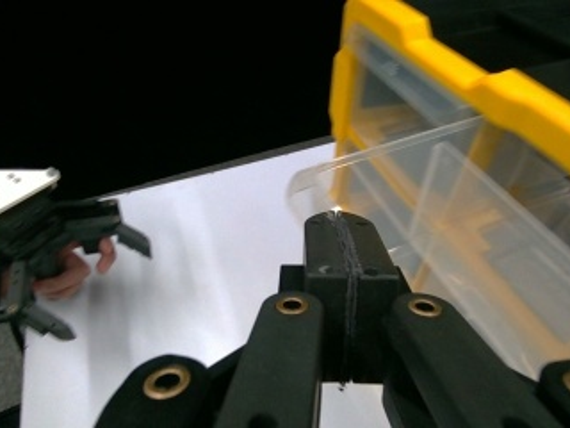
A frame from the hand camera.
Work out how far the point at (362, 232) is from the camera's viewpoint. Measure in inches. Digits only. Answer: 3.9
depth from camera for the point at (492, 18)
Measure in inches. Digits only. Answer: 9.2
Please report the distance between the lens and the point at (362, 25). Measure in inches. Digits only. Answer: 10.0
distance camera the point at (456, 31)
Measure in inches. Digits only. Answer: 9.0
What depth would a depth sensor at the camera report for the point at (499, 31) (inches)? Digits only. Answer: 9.0
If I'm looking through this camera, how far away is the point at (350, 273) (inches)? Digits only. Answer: 3.1
